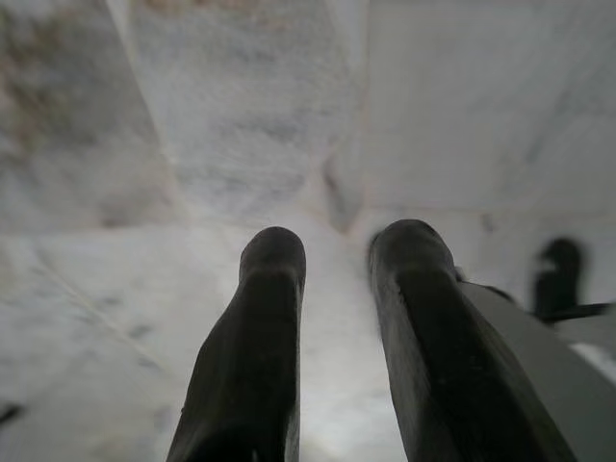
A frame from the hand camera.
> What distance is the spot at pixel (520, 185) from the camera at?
around 58.8 cm
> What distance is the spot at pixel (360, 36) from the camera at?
around 57.2 cm
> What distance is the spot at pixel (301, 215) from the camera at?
around 60.8 cm
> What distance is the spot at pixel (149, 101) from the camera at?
around 58.9 cm
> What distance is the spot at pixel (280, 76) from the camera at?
around 58.1 cm
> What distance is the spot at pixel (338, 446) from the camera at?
around 65.6 cm
